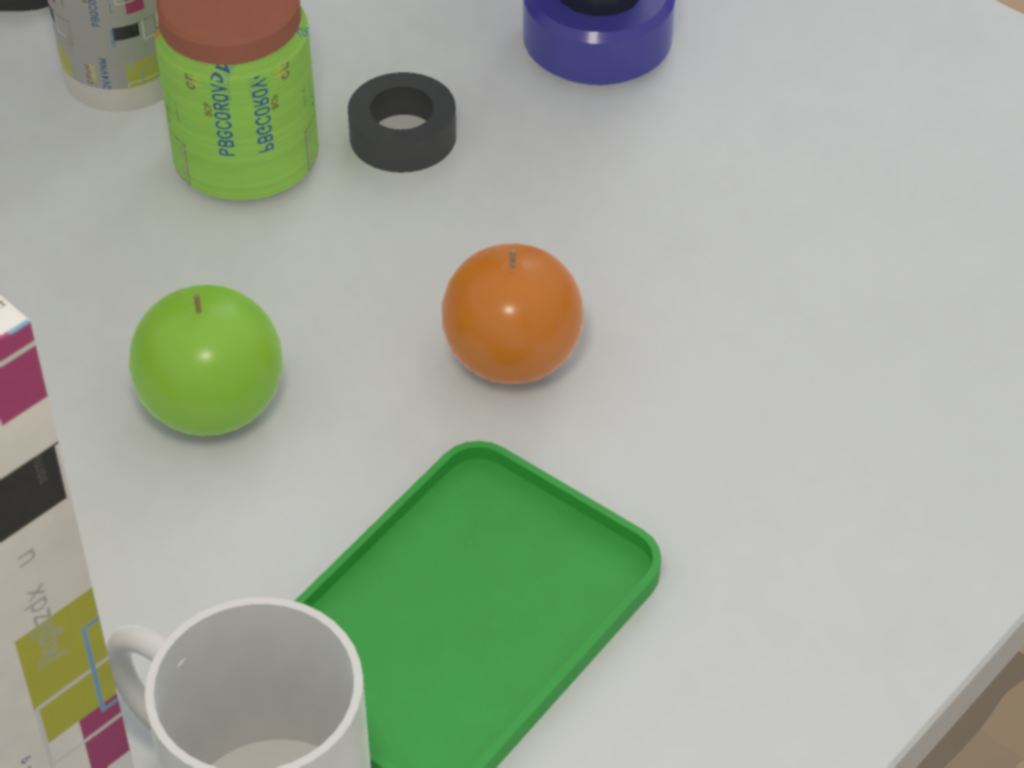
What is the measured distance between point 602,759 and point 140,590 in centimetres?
20.9

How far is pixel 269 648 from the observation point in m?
0.851

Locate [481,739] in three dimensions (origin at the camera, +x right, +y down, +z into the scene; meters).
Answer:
(-0.012, 0.141, 0.899)

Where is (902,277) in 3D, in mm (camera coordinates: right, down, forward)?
(185, -51, 1074)

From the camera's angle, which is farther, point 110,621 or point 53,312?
point 53,312

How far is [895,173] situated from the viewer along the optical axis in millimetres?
1122

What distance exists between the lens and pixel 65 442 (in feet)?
3.300

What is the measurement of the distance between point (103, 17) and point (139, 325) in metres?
0.200

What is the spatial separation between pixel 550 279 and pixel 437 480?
0.102m

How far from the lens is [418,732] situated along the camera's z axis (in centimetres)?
90.2

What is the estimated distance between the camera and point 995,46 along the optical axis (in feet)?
3.891

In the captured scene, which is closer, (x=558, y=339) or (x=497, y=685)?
(x=497, y=685)

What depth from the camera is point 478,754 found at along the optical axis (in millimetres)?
895

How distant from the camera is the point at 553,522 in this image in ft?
3.189

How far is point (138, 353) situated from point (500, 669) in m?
0.211

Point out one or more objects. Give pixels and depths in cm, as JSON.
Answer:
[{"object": "mug", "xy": [247, 688], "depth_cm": 86.9}]

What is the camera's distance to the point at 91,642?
74.9 centimetres

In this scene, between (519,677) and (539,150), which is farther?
(539,150)
